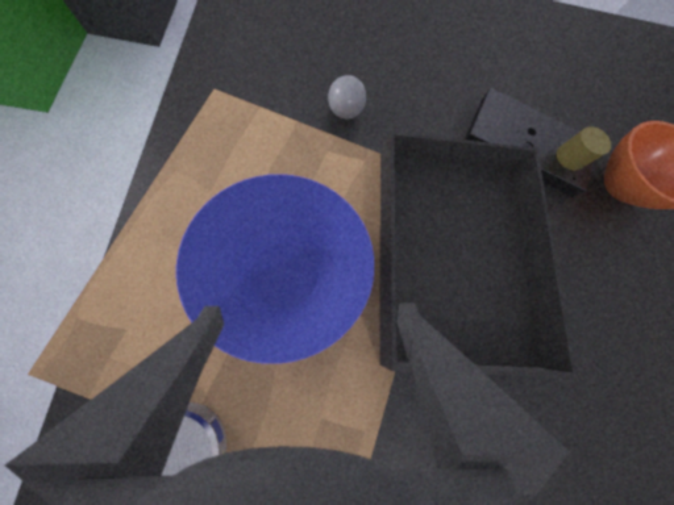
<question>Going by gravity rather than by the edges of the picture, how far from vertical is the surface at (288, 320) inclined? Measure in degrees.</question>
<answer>42</answer>
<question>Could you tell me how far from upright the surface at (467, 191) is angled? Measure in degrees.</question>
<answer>90</answer>
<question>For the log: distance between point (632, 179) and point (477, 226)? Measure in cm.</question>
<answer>21.0</answer>
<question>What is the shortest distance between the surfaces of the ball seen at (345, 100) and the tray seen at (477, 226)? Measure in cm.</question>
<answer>6.1</answer>
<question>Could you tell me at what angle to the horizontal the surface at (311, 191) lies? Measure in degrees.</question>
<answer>66</answer>
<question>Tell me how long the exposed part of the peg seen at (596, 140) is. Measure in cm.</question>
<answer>3.8</answer>
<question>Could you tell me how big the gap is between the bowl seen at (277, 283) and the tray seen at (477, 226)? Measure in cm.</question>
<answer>3.3</answer>
